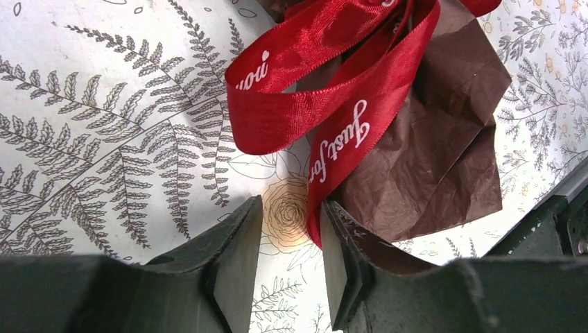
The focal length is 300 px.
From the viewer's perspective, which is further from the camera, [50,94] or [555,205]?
[555,205]

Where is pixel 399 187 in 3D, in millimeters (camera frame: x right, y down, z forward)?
(52, 9, 147)

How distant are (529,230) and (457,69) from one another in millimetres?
207

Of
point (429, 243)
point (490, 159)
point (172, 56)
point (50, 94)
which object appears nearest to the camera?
point (50, 94)

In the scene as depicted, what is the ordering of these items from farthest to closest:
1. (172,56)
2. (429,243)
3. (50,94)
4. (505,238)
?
(505,238)
(429,243)
(172,56)
(50,94)

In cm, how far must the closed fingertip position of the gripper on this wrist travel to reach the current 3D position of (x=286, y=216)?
1.5

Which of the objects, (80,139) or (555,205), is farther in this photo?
(555,205)

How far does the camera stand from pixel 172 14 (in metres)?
0.138

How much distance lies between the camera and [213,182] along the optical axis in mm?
146

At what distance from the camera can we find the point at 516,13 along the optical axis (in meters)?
0.265

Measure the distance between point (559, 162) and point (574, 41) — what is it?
132mm

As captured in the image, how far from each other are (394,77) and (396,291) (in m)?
0.101

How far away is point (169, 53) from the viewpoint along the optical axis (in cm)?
13.7

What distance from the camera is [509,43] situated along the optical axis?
260 millimetres

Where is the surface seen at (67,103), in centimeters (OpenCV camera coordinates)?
(-9.3, -2.7, 12.0)

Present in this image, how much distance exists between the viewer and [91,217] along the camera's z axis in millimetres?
123

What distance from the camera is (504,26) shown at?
0.841 feet

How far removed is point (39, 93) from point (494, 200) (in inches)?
8.82

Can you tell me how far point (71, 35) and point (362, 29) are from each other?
12.1 cm

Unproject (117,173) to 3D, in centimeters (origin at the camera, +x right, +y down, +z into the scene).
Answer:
(-7.7, 0.2, 12.7)

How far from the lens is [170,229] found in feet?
0.448

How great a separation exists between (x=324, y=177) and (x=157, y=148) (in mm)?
77

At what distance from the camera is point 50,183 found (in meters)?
0.117

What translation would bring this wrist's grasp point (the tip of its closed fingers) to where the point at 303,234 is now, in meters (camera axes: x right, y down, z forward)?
(0.007, 0.018, 0.018)

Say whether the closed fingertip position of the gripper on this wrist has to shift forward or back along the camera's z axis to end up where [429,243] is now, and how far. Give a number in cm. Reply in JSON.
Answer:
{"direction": "forward", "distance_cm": 6.3}

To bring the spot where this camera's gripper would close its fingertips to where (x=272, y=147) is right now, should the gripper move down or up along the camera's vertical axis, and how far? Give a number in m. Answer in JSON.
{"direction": "up", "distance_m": 0.027}

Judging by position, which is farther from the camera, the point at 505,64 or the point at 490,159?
the point at 505,64
